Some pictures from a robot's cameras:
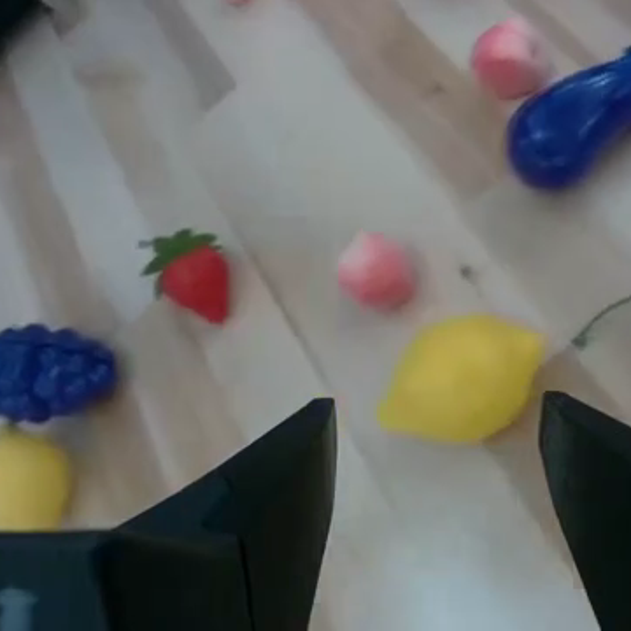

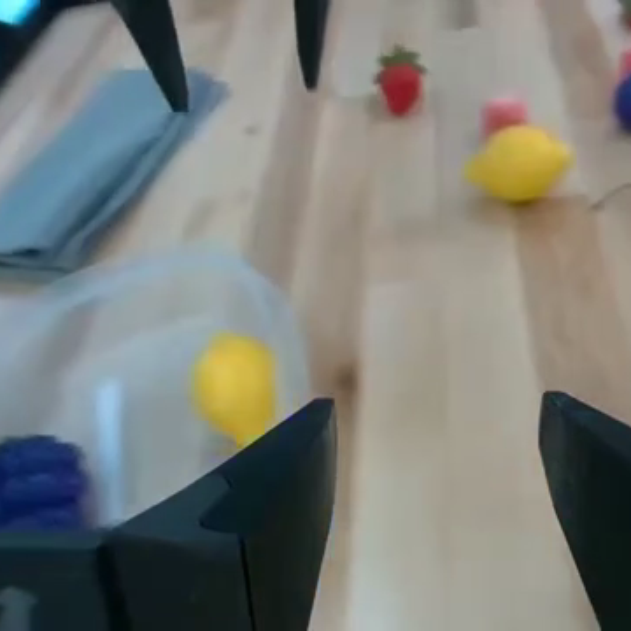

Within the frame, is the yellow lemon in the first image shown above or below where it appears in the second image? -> Below
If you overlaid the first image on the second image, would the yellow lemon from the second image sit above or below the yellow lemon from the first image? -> Above
